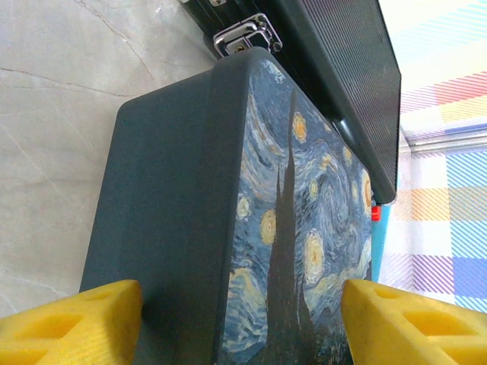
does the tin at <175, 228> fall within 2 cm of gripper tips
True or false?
False.
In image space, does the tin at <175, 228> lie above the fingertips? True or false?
True.
